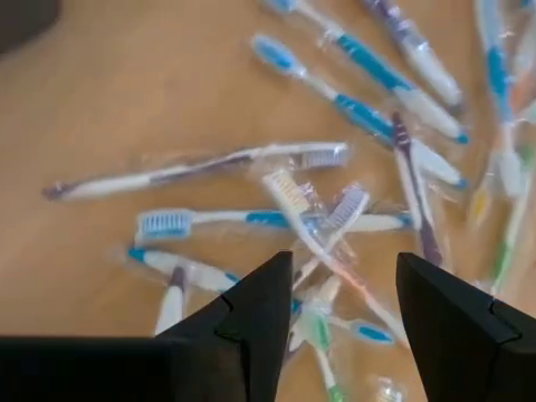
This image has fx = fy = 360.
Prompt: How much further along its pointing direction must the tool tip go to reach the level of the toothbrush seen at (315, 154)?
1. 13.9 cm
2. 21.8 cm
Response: 1

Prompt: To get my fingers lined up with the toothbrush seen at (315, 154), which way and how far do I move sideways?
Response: left 0.7 cm

